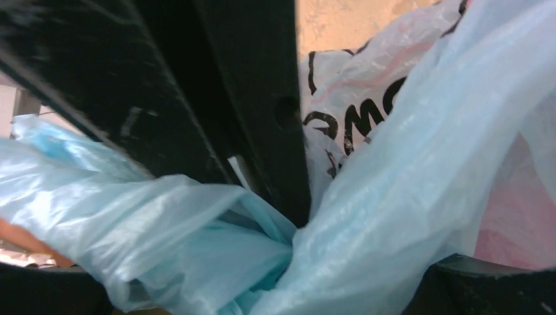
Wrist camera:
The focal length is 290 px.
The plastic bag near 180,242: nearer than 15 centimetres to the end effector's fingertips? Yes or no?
Yes
